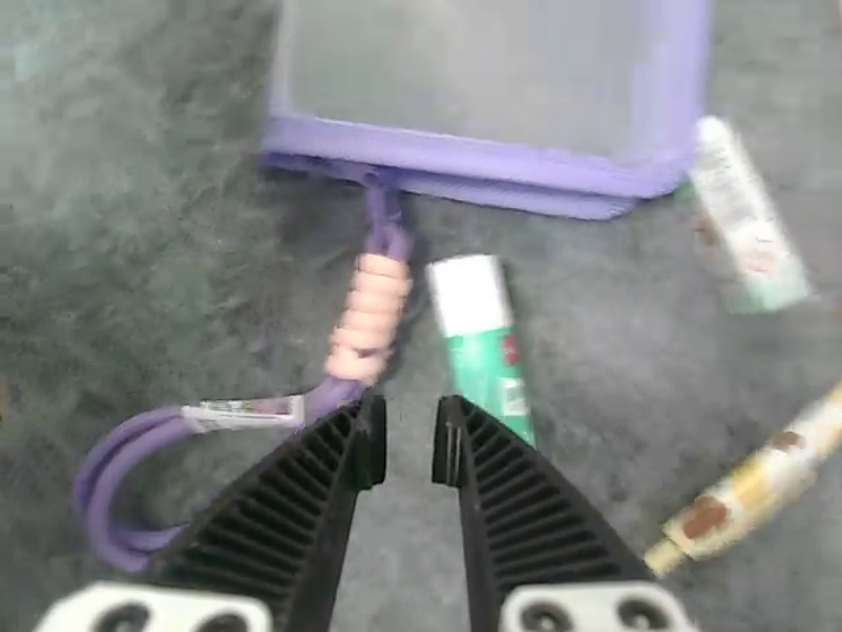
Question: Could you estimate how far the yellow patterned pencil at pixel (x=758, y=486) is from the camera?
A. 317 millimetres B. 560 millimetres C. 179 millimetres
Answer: C.

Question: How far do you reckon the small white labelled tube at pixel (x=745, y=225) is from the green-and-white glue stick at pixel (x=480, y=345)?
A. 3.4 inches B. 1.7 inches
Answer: A.

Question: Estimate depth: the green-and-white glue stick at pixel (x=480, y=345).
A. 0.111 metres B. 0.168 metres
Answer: B.

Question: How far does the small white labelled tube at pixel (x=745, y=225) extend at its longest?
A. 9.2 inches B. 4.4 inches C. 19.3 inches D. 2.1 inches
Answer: D.

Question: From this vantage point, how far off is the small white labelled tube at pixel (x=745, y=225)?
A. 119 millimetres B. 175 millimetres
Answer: B.

